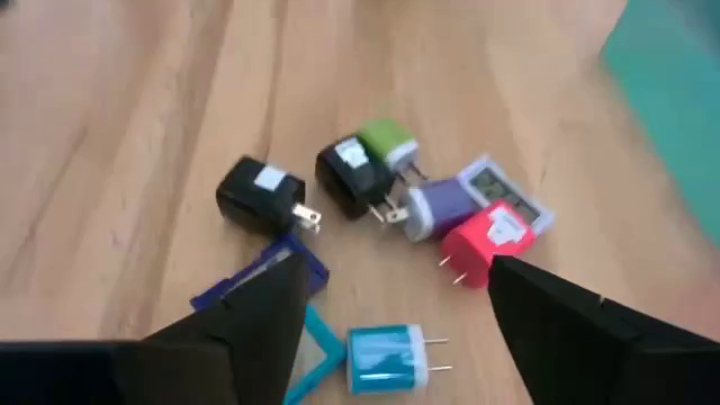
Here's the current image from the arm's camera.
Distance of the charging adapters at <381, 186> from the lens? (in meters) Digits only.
0.211
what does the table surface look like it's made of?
it looks like it's made of light wood with a visible grain.
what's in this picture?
several colourful plug adapters and a few other small items are lying on a surface in front of a dark gripper.
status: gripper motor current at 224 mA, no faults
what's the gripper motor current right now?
224 mA
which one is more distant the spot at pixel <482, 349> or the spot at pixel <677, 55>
spot at pixel <677, 55>
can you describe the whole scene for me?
a two-fingered black gripper points at a wooden surface scattered with small plug adapters in black, green, purple, red and blue. there's also a small device with a grey display, a dark blue item and a bright blue angular piece nearby. part of a flat teal object shows at the upper right edge.
